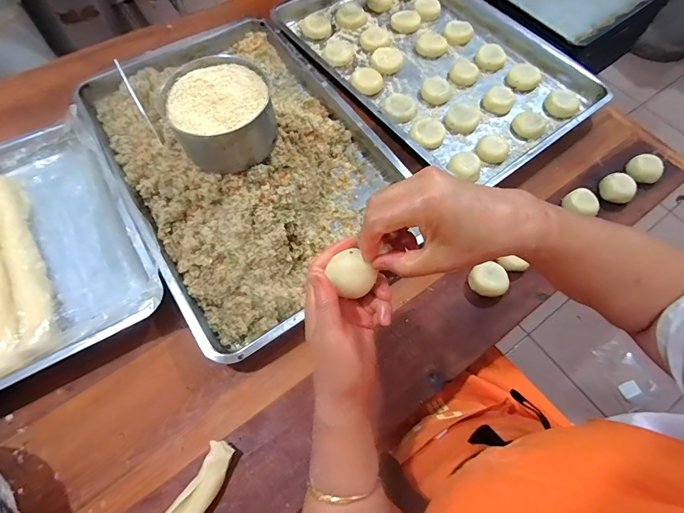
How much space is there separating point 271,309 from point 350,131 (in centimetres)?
34.8

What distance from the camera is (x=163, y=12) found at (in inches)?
80.89

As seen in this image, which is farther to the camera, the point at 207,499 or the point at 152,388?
the point at 152,388

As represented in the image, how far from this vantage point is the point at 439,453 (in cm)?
42.8

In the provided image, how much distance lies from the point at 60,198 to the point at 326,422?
1.837 ft

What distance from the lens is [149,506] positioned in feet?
1.444

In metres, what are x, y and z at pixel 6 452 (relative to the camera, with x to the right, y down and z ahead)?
(-0.412, 0.241, 0.458)

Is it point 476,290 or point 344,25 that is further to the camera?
point 344,25

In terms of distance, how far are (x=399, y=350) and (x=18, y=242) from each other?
0.585 meters

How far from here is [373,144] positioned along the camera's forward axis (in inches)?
24.29

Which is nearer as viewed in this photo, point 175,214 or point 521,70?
point 175,214

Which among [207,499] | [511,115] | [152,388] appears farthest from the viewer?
[511,115]

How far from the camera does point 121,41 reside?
0.770 m

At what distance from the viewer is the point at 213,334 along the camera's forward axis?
0.498 m

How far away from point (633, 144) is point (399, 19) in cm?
52.6

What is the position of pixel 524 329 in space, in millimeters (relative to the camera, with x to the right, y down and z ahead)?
(575, 229, 1163)

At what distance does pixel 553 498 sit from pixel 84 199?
0.680m

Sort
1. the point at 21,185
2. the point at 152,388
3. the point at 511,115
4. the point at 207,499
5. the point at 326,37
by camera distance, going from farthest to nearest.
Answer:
the point at 326,37
the point at 511,115
the point at 21,185
the point at 152,388
the point at 207,499

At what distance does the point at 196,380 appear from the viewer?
0.500 m

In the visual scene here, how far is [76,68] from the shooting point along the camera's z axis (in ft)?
2.395

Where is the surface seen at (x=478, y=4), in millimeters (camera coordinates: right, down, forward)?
(297, -548, 807)

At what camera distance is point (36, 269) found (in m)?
0.542

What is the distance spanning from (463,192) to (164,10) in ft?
8.039
